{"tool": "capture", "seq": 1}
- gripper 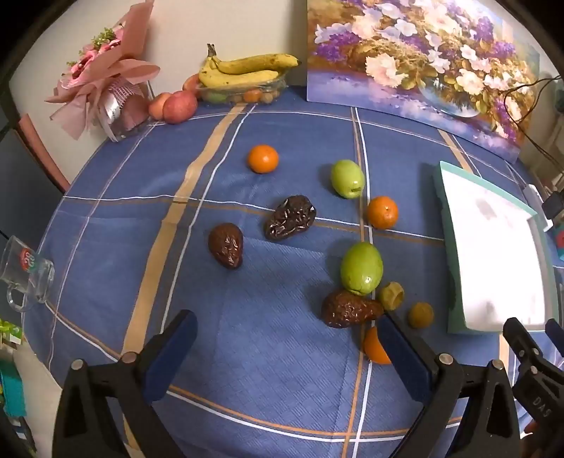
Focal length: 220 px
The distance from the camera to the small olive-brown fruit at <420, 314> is 16 centimetres.
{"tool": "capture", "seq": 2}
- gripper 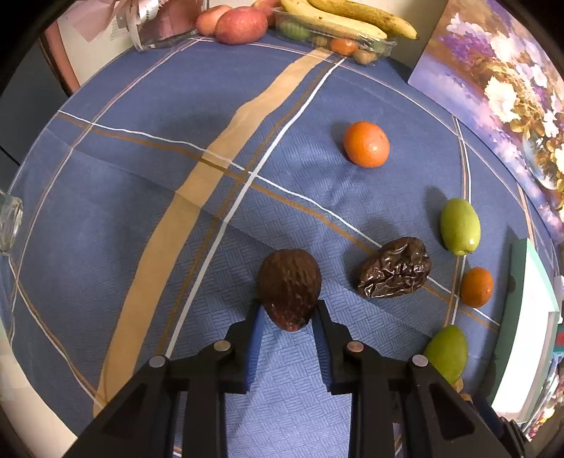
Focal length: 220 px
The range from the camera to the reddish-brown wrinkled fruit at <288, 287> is 10 centimetres.
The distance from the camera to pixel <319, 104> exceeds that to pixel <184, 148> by 3 centimetres.
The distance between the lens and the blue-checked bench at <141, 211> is 13 centimetres.
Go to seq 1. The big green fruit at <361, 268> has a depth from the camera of 17 centimetres.
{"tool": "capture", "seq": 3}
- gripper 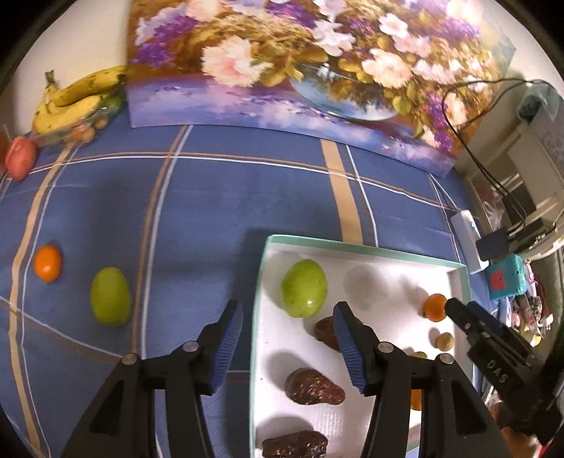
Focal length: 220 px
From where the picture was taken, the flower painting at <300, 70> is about 20 centimetres away.
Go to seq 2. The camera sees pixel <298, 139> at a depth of 16 centimetres.
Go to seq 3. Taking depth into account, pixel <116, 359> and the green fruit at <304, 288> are 18 centimetres apart.
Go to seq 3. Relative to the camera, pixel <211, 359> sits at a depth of 7 centimetres.
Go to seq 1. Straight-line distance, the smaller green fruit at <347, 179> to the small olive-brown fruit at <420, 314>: 16 centimetres.
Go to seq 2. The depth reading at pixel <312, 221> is 14 centimetres.
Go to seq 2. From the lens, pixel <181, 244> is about 13 centimetres away.
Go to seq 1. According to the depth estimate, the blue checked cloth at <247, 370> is 16 centimetres from the camera.
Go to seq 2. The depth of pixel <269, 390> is 11 centimetres.
